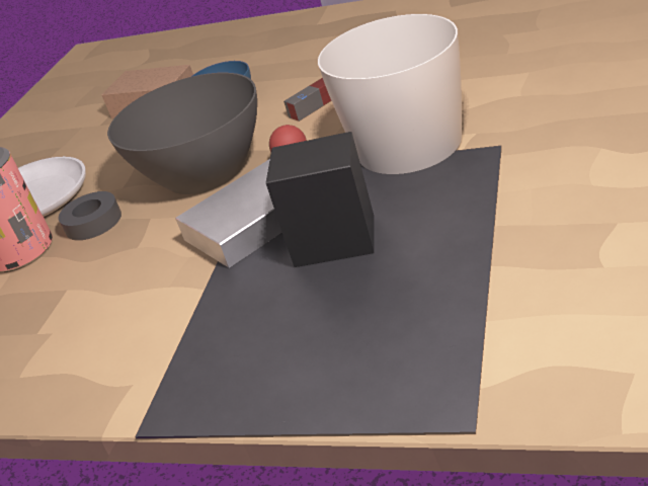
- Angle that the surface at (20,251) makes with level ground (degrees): 90°
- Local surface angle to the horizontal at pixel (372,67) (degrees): 83°
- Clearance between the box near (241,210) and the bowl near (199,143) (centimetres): 3.1 centimetres
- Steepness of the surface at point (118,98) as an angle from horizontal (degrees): 88°
